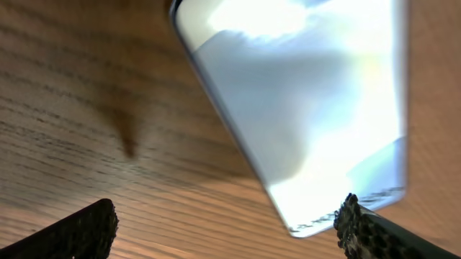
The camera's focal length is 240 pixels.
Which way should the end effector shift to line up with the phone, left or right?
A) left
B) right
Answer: B)
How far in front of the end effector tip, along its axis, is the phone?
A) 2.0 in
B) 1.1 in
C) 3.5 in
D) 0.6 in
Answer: B)
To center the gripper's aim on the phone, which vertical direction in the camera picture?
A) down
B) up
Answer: B)
